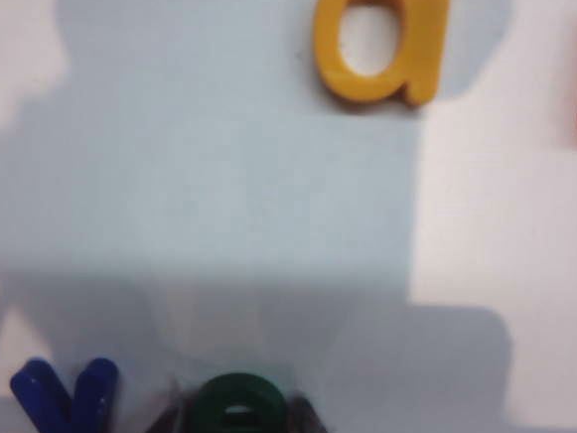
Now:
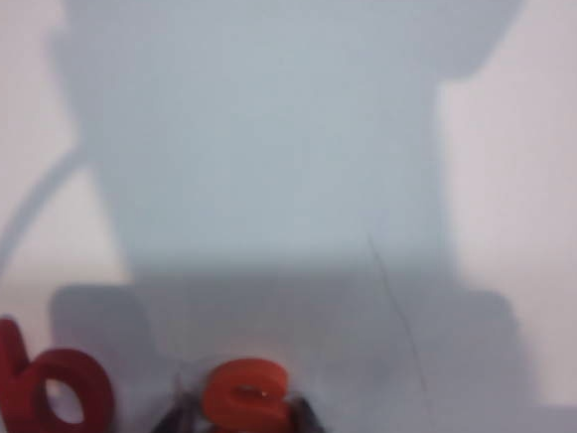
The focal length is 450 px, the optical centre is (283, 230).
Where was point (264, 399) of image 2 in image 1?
moved
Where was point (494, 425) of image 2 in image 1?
out of view
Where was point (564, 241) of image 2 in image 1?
out of view
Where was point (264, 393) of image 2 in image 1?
moved
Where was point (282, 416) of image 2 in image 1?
moved
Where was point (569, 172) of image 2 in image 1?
out of view
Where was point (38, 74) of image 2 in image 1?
out of view
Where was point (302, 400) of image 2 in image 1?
on the gripper
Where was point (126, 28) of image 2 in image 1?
out of view
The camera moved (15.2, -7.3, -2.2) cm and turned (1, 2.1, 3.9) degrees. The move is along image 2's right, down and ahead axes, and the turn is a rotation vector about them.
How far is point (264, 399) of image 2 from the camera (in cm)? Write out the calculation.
In image 1: it moved, so can't triangulate
Estimated depth ≈ 9.6 cm
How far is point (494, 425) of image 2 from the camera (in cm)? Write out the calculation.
In image 1: out of view, so can't triangulate
Estimated depth ≈ 10.3 cm
